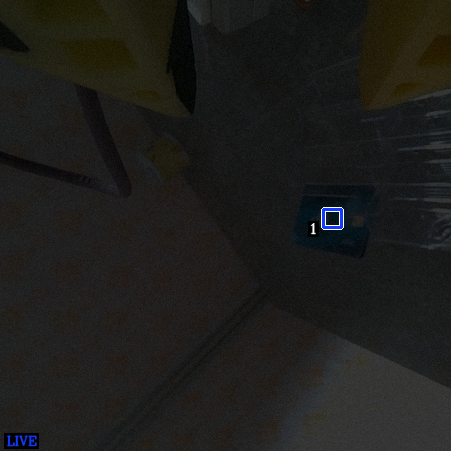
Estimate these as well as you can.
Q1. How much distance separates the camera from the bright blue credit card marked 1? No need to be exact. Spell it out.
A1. Thirty-two centimetres

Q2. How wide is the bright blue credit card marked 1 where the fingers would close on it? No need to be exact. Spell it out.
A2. Five centimetres

